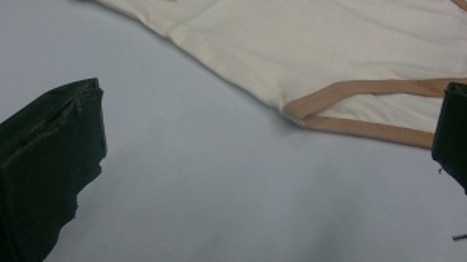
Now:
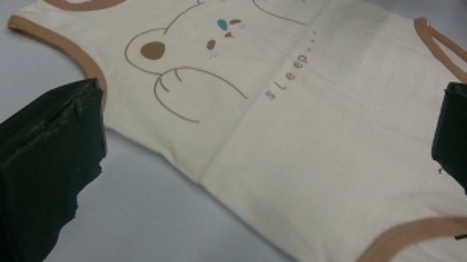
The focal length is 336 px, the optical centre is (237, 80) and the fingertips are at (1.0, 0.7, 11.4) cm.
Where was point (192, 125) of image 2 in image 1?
[169, 2]
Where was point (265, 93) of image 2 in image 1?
out of view
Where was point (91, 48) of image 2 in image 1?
out of view
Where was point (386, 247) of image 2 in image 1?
[342, 90]
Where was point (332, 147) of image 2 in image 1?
[302, 26]
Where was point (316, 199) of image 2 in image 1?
[279, 55]
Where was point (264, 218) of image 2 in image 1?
[224, 62]
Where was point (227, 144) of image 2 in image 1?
[199, 15]
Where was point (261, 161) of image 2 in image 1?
[230, 28]
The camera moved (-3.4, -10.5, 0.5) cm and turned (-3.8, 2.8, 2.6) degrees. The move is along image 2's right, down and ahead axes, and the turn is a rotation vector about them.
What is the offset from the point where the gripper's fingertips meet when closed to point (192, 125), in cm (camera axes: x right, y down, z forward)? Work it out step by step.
In image 1: (169, 2)
Lens distortion: small
With the camera's turn undone = (169, 2) rotated by (3.8, -2.8, -2.6) degrees = (146, -19)
Parallax in y = -19 − 125 = -144 px
Pixels from centre = -19 − 80 = -99 px
Depth = (focal length × move down − pixels from centre × move ahead) / parallax = (336 × (-10.5) − (-99) × 0.5) / (-144) = (-3528 − (-49.5)) / (-144) = -3478.5 / (-144) = 24.2 cm
Right of the camera = (x − centre x) × depth / focal length = (192 − 237) × 24.2 / 336 = -3.2 cm
Down from the camera = (y − centre y) × depth / focal length = (125 − 80) × 24.2 / 336 = 3.2 cm
From the fingertips = (right, down, depth) − fingertips = (-3.2, 3.2, 24.2) − (1.0, 0.7, 11.4) = (-4.2, 2.5, 12.8) cm
Between the fingers? no
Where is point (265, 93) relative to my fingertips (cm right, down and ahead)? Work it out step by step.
In image 1: out of view, so can't triangulate
Estimated depth ≈ 26.8 cm
Right of the camera = (x − centre x) × depth / focal length = (265 − 237) × 26.8 / 336 = 2.2 cm
Down from the camera = (y − centre y) × depth / focal length = (93 − 80) × 26.8 / 336 = 1.0 cm
From the fingertips = (right, down, depth) − fingertips = (2.2, 1.0, 26.8) − (1.0, 0.7, 11.4) = (1.2, 0.3, 15.4) cm
Between the fingers? no
